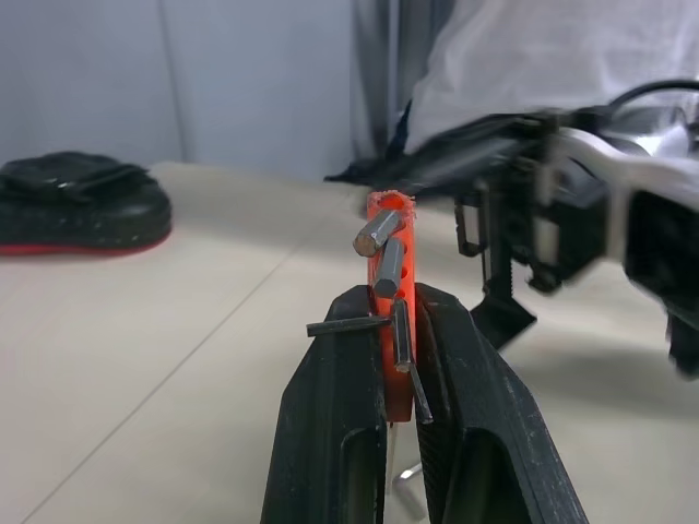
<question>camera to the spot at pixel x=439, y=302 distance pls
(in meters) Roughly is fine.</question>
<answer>0.08 m</answer>
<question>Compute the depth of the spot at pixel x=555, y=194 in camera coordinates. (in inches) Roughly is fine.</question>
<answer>6 in</answer>
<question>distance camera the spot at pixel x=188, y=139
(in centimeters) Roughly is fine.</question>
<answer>96 cm</answer>
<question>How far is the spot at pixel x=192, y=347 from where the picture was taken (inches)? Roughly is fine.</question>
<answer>13 in</answer>
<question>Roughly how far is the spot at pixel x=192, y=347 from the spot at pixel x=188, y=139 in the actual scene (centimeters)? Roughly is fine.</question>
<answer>75 cm</answer>
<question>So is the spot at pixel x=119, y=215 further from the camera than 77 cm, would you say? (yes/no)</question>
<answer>no</answer>
